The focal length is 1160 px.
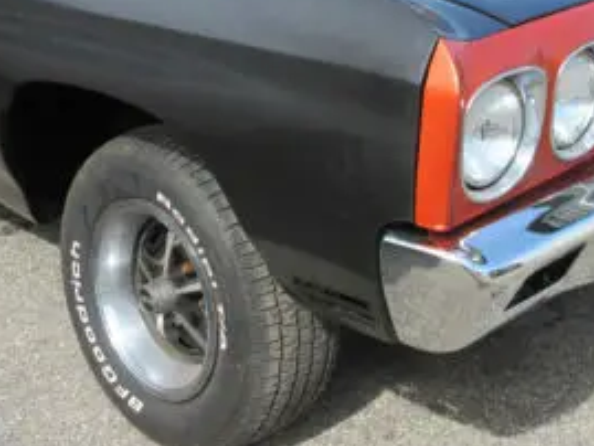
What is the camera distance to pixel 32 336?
321 centimetres

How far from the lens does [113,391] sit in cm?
277

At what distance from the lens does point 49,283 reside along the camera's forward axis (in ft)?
11.5

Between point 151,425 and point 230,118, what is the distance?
84 centimetres

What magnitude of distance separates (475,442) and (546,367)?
377 millimetres

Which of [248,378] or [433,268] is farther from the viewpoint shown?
[248,378]

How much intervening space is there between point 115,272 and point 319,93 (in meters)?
0.91

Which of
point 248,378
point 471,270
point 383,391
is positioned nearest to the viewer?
point 471,270

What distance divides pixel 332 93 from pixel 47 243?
1980 mm

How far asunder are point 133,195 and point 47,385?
726mm

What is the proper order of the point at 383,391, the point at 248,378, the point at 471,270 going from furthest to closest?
the point at 383,391
the point at 248,378
the point at 471,270

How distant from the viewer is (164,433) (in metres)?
2.65

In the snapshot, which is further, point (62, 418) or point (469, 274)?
point (62, 418)

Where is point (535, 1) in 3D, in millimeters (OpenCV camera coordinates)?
(437, -406, 2097)

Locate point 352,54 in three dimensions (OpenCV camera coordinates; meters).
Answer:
(0.10, -0.30, 2.01)

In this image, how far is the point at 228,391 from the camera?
2463mm

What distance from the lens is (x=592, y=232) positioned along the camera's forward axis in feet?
6.94

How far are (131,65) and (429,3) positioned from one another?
0.66m

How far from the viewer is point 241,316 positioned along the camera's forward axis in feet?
7.76

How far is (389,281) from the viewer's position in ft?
6.81

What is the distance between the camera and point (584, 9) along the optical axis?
2.13 metres

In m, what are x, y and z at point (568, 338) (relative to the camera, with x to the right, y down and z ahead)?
(0.72, 0.30, 3.10)
